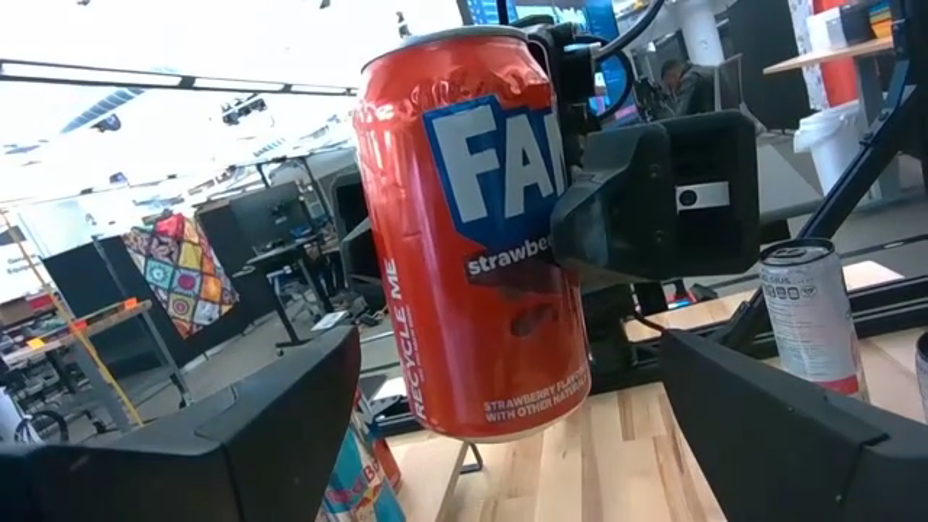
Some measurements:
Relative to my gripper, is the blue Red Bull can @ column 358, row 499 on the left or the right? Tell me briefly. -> Left, no doubt.
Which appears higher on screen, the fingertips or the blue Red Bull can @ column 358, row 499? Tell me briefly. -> The fingertips are higher in the photo.
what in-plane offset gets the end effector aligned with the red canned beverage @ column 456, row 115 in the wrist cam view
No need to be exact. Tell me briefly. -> Slide 13 millimetres left and 50 millimetres up.
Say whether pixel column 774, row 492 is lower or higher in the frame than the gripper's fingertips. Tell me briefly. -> Pixel column 774, row 492 is lower in the frame.
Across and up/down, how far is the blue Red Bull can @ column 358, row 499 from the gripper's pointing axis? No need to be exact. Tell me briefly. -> You'd move 95 millimetres left and 235 millimetres down.
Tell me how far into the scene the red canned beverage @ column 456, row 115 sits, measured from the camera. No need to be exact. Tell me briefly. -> 124 millimetres, roughly.
